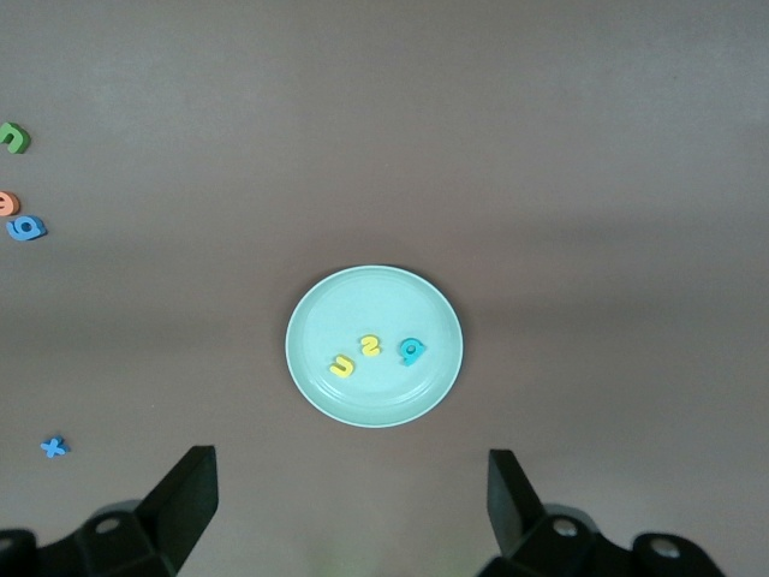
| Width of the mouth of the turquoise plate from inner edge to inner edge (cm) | 18.7 |
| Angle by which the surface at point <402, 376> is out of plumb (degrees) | 85 |
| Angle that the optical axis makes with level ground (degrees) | 73 |
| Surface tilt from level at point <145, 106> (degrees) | 0 |
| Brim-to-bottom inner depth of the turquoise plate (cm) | 1.9 |
